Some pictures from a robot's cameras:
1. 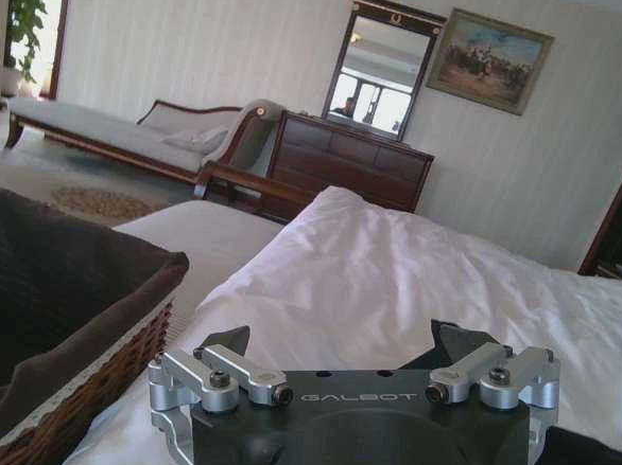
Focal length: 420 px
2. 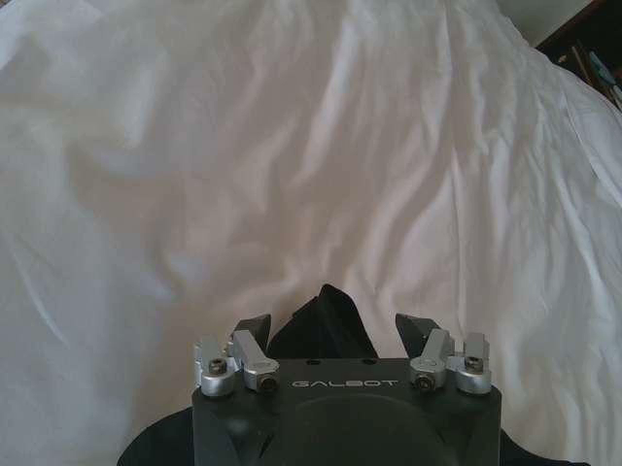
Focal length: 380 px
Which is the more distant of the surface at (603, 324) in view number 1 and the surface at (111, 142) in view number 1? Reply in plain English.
In terms of distance to the camera, between the surface at (603, 324) in view number 1 and the surface at (111, 142) in view number 1 the larger belongs to the surface at (111, 142) in view number 1.

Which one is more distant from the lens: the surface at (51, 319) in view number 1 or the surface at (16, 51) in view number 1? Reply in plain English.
Measured from the camera, the farther of the surface at (51, 319) in view number 1 and the surface at (16, 51) in view number 1 is the surface at (16, 51) in view number 1.

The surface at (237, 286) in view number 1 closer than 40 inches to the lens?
Yes

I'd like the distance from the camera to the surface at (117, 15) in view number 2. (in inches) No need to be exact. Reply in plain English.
The surface at (117, 15) in view number 2 is at a depth of 12 inches.

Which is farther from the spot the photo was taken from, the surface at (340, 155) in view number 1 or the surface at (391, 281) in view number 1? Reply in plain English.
Ranking the surface at (340, 155) in view number 1 and the surface at (391, 281) in view number 1 by depth, the farther comes out as the surface at (340, 155) in view number 1.

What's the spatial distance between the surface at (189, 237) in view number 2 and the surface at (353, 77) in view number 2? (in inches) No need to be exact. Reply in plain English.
As the crow flies, the surface at (189, 237) in view number 2 to the surface at (353, 77) in view number 2 is 13 inches.

